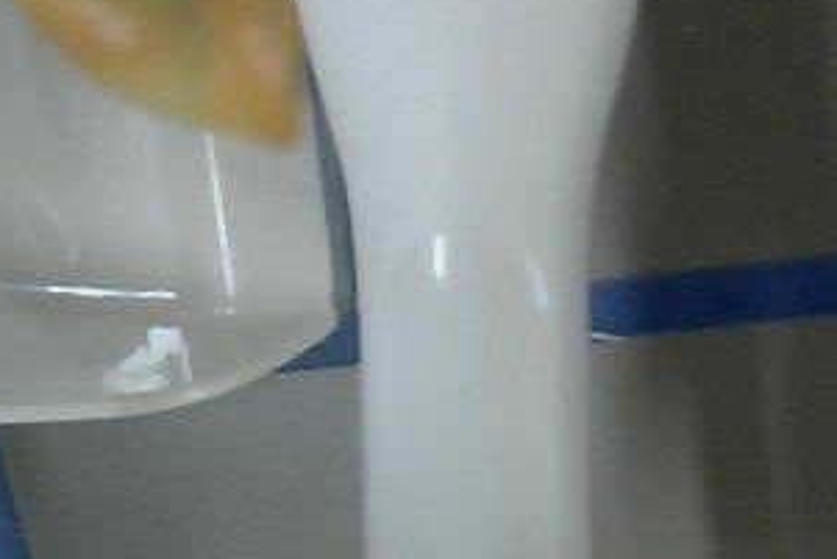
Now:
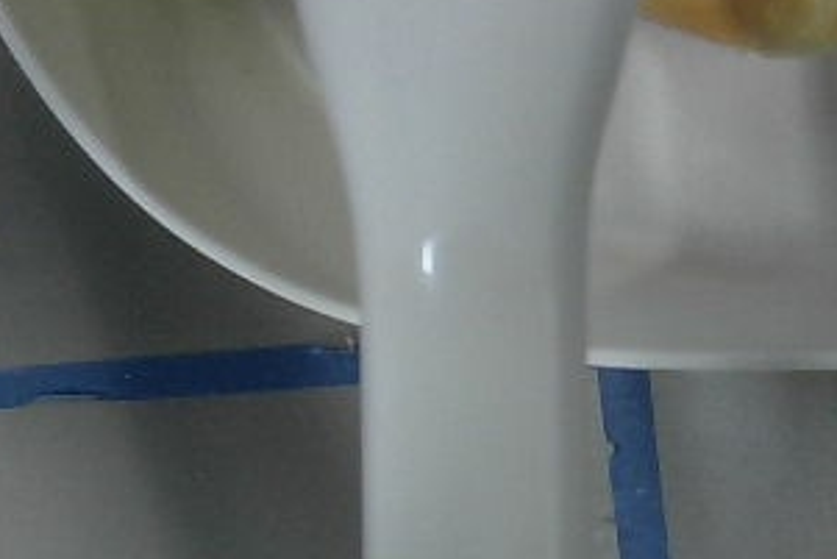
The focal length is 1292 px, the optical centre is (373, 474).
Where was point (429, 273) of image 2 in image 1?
moved
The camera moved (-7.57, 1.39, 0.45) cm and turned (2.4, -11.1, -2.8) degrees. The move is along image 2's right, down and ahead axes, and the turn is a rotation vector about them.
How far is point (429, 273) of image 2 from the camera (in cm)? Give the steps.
Match in image 1: it moved, so can't triangulate
Estimated depth ≈ 12.9 cm
